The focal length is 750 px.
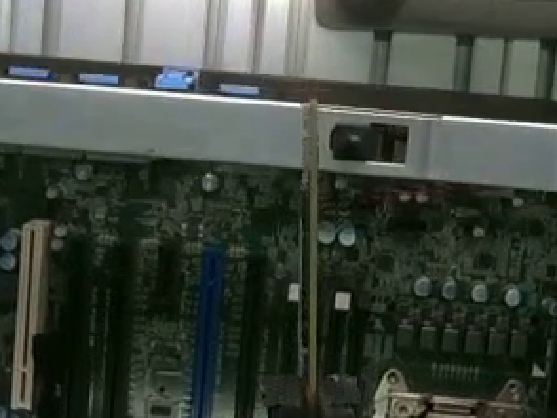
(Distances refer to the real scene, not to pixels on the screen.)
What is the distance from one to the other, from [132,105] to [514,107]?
0.207 m

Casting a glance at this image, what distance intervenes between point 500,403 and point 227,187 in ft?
0.526

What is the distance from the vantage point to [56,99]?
191 millimetres

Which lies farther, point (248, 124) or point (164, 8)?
point (164, 8)

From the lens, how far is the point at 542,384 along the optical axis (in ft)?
1.154

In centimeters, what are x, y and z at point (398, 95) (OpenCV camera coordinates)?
(5.4, -5.1, 33.9)

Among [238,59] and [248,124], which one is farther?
[238,59]

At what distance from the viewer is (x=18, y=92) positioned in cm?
19.1

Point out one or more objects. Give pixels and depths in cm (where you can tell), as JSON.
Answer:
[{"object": "ram", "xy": [314, 261]}, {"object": "motherboard", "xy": [156, 282], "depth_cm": 34.7}]

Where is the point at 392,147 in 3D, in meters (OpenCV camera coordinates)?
(0.029, -0.016, 0.193)

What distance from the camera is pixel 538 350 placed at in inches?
13.79

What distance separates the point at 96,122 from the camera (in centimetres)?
19.2

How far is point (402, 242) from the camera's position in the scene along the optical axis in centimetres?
34.6

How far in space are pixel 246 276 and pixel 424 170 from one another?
168mm

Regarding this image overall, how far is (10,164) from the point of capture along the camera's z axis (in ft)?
1.130

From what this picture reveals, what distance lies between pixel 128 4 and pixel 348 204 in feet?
0.460

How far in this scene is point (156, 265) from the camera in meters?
0.349
